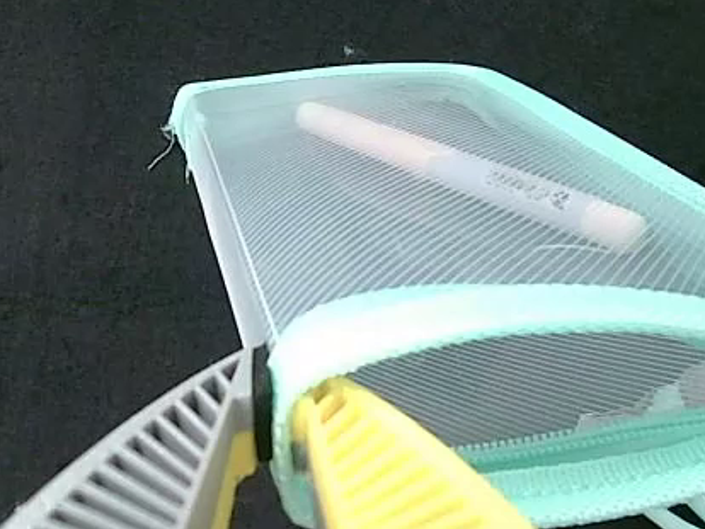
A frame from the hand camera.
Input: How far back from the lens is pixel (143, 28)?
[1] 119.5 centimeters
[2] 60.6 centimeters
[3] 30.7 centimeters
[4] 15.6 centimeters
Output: 3
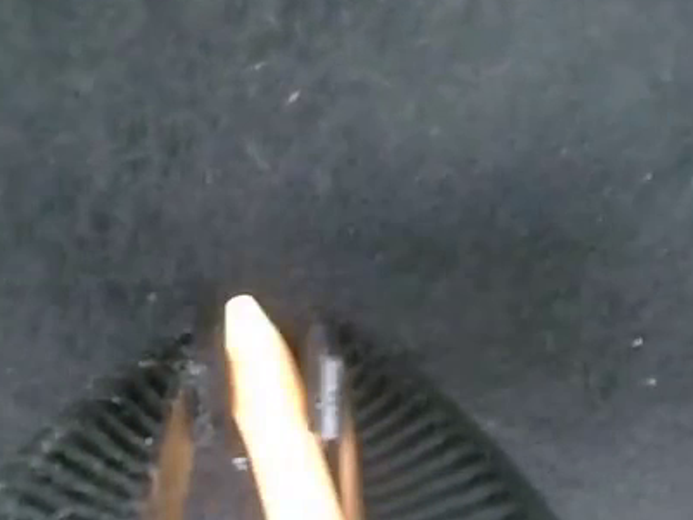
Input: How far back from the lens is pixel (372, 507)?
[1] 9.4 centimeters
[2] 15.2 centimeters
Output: 1
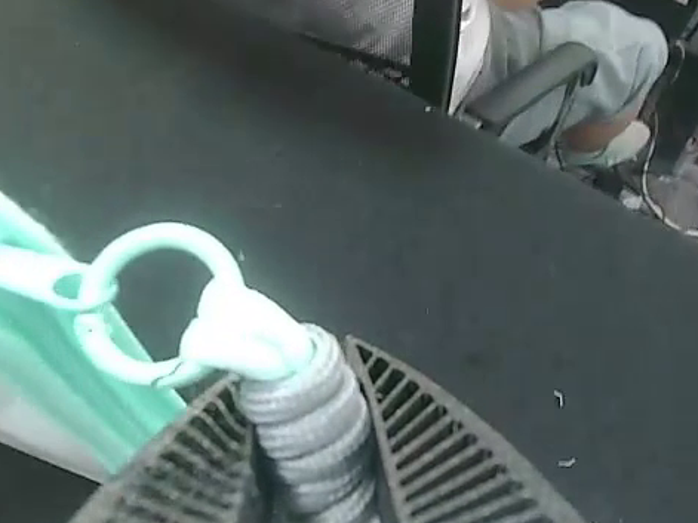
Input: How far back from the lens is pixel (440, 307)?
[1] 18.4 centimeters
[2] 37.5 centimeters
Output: 2
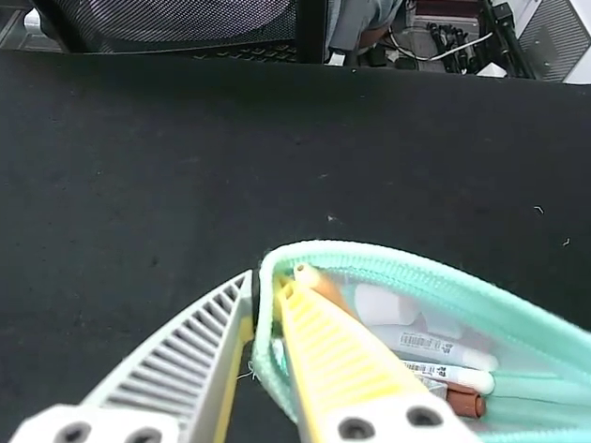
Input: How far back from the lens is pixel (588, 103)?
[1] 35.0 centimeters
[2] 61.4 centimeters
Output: 1
